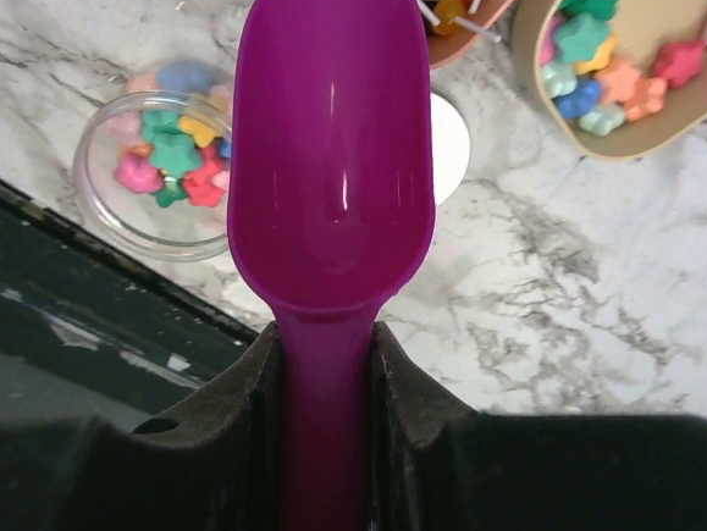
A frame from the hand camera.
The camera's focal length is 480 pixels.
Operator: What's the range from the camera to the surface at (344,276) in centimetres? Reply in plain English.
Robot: Its depth is about 13.2 centimetres.
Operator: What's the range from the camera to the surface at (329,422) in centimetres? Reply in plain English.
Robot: Its depth is about 11.4 centimetres.
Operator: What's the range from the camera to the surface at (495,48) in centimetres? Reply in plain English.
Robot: Its depth is about 24.8 centimetres.
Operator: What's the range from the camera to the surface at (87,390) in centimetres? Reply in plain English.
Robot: Its depth is about 39.0 centimetres.
